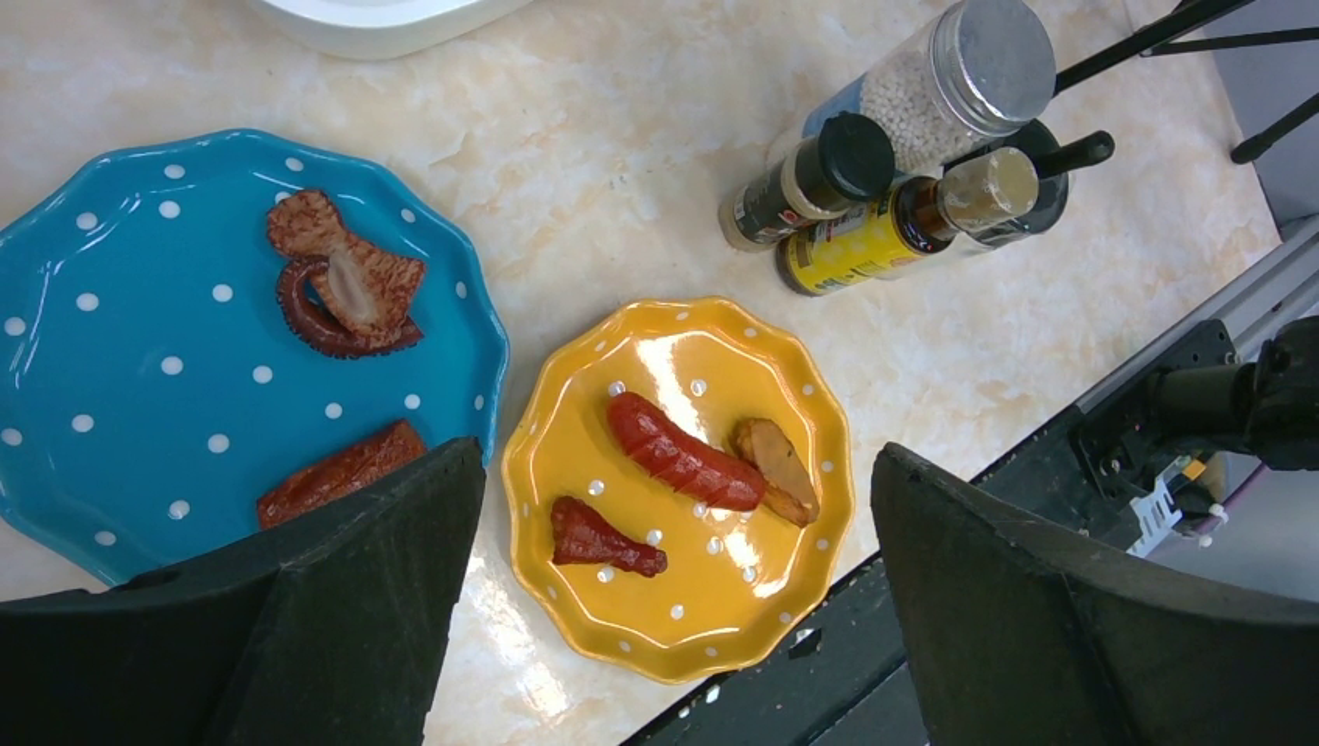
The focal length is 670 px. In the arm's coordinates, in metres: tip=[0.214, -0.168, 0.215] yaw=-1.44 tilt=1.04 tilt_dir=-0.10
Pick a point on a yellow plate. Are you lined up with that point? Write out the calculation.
Yellow plate: at (689, 622)
Going straight down, the gripper lands at: (529, 458)
Error right in the image ≈ 0.088 m
Error up in the image ≈ -0.085 m
Image right, in the arm's axes = (cos(yaw), sin(yaw)) = (cos(-1.44), sin(-1.44)) = (0.130, -0.991)
Image up, in the arm's axes = (-sin(yaw), cos(yaw)) = (0.991, 0.130)
Move = error right × image right + error up × image up = 0.088 × (0.130, -0.991) + (-0.085) × (0.991, 0.130) = (-0.073, -0.098) m
Goal = tip + move = (0.214, -0.168) + (-0.073, -0.098) = (0.141, -0.266) m
Length of the move = √((-0.073)² + (-0.098)²) = 0.122 m
Lined up (within 0.02 m)? 0.122 ≥ 0.02, so no
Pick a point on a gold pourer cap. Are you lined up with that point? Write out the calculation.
Gold pourer cap: at (986, 185)
Going straight down, the gripper lands at: (529, 458)
Error right in the image ≈ 0.152 m
Error up in the image ≈ 0.107 m
Image right, in the arm's axes = (cos(yaw), sin(yaw)) = (cos(-1.44), sin(-1.44)) = (0.130, -0.991)
Image up, in the arm's axes = (-sin(yaw), cos(yaw)) = (0.991, 0.130)
Move = error right × image right + error up × image up = 0.152 × (0.130, -0.991) + 0.107 × (0.991, 0.130) = (0.126, -0.137) m
Goal = tip + move = (0.214, -0.168) + (0.126, -0.137) = (0.340, -0.305) m
Length of the move = √(0.126² + (-0.137)²) = 0.186 m
Lined up (within 0.02 m)? 0.186 ≥ 0.02, so no
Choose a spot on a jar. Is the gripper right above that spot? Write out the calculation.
Jar: at (958, 86)
Going straight down, the gripper lands at: (529, 458)
Error right in the image ≈ 0.146 m
Error up in the image ≈ 0.150 m
Image right, in the arm's axes = (cos(yaw), sin(yaw)) = (cos(-1.44), sin(-1.44)) = (0.130, -0.991)
Image up, in the arm's axes = (-sin(yaw), cos(yaw)) = (0.991, 0.130)
Move = error right × image right + error up × image up = 0.146 × (0.130, -0.991) + 0.150 × (0.991, 0.130) = (0.168, -0.125) m
Goal = tip + move = (0.214, -0.168) + (0.168, -0.125) = (0.382, -0.293) m
Length of the move = √(0.168² + (-0.125)²) = 0.209 m
Lined up (within 0.02 m)? 0.209 ≥ 0.02, so no
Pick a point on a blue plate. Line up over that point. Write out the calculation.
Blue plate: at (171, 403)
Going straight down, the gripper lands at: (529, 458)
Error right in the image ≈ -0.148 m
Error up in the image ≈ 0.023 m
Image right, in the arm's axes = (cos(yaw), sin(yaw)) = (cos(-1.44), sin(-1.44)) = (0.130, -0.991)
Image up, in the arm's axes = (-sin(yaw), cos(yaw)) = (0.991, 0.130)
Move = error right × image right + error up × image up = -0.148 × (0.130, -0.991) + 0.023 × (0.991, 0.130) = (0.004, 0.150) m
Goal = tip + move = (0.214, -0.168) + (0.004, 0.150) = (0.218, -0.018) m
Length of the move = √(0.004² + 0.150²) = 0.150 m
Lined up already (within 0.02 m)? 0.150 ≥ 0.02, so no
